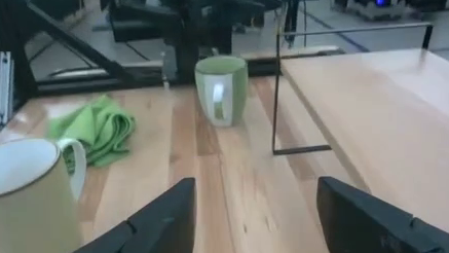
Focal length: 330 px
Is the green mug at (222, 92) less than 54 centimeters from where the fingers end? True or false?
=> True.
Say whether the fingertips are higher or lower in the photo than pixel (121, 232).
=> Higher.
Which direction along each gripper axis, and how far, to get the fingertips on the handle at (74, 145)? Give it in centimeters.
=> 18.6 centimeters left; 9.4 centimeters down; 26.0 centimeters forward.
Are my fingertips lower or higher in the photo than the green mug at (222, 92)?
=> Lower.
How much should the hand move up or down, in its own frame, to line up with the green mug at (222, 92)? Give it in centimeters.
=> 6.9 centimeters down.
